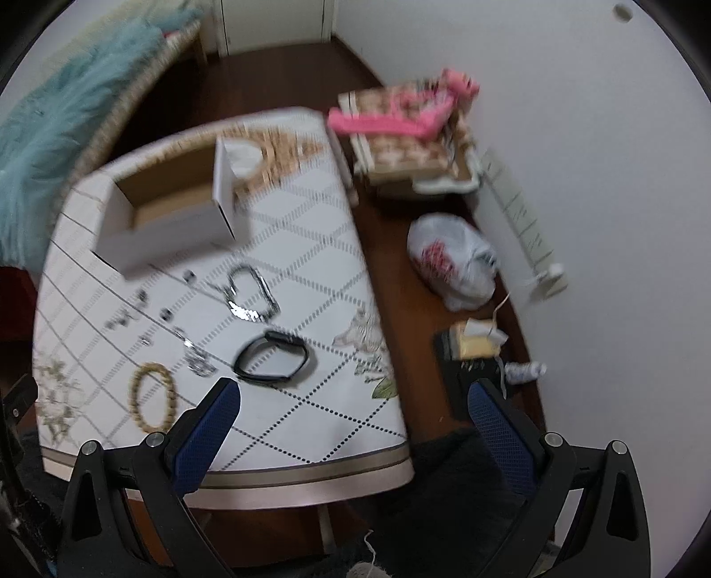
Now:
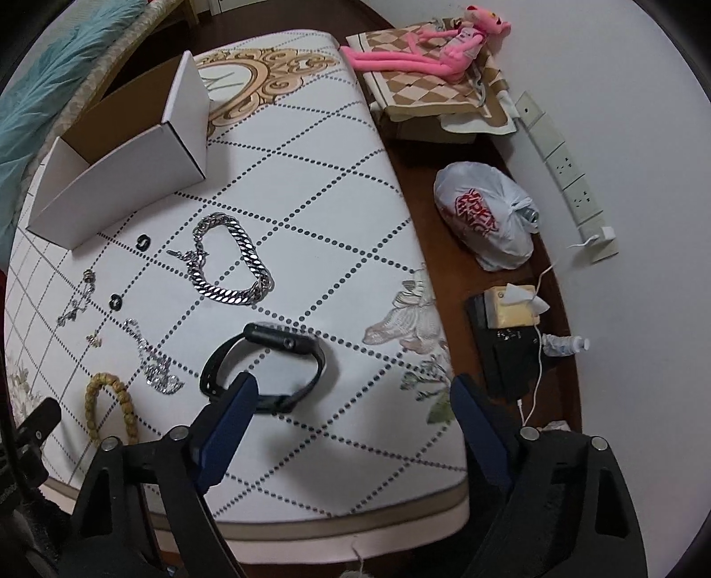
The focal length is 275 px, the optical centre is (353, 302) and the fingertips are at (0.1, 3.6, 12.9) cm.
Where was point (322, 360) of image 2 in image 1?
[307, 354]
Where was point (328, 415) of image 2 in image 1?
[309, 389]
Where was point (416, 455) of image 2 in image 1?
[366, 419]
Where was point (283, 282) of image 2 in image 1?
[285, 308]
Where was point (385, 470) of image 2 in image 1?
[346, 429]
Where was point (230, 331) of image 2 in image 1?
[252, 335]
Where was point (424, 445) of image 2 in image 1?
[371, 413]
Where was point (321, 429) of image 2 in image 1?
[305, 399]
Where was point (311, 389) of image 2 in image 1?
[299, 373]
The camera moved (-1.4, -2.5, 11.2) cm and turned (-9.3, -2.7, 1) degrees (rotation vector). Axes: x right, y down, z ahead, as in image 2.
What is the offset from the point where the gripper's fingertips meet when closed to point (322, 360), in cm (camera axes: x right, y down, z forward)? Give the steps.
Same point in image 1: (307, 354)
Lens distortion: small
Without the rotation = (307, 354) rotated by (9.3, 2.7, -1) degrees = (321, 309)
Parallax in y = 309 − 360 = -51 px
Pixels from centre = 309 − 302 = 7 px
Depth = (focal length × move down − pixels from centre × move ahead) ÷ parallax = (275 × (-2.5) − 7 × 11.2) ÷ (-51) = (-687.5 − 78.4) ÷ (-51) = -765.9 ÷ (-51) = 15.0 cm
Right of the camera = (x − centre x) × depth ÷ focal length = (322 − 353) × 15.0 ÷ 275 = -1.7 cm
Down from the camera = (y − centre y) × depth ÷ focal length = (360 − 302) × 15.0 ÷ 275 = 3.2 cm
Offset = (right, down, depth) − fingertips = (-1.7, 3.2, 15.0) − (0.1, 3.6, 12.9) = (-1.8, -0.4, 2.1) cm
Between the fingers? no
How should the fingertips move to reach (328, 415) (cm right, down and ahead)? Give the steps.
Same point in image 1: (309, 389)
Lens distortion: small
Without the rotation = (309, 389) rotated by (9.3, 2.7, -1) degrees = (325, 342)
Parallax in y = 342 − 415 = -73 px
Pixels from centre = 342 − 302 = 40 px
Depth = (focal length × move down − pixels from centre × move ahead) ÷ parallax = (275 × (-2.5) − 40 × 11.2) ÷ (-73) = (-687.5 − 448) ÷ (-73) = -1135.5 ÷ (-73) = 15.6 cm
Right of the camera ≈ -1.5 cm
Down from the camera ≈ 6.8 cm
Offset = (right, down, depth) − fingertips = (-1.5, 6.8, 15.6) − (0.1, 3.6, 12.9) = (-1.6, 3.2, 2.7) cm
Between the fingers? no
